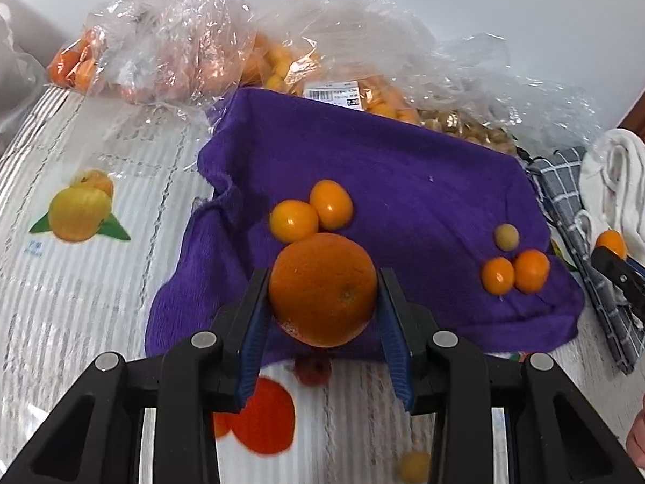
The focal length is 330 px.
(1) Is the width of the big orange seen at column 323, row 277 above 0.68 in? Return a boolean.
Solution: True
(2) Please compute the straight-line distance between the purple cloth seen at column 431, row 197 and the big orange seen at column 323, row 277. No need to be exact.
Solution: Around 24 cm
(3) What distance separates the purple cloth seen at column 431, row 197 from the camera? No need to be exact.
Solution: Around 31 cm
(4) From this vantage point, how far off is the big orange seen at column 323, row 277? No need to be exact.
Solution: Around 10 cm
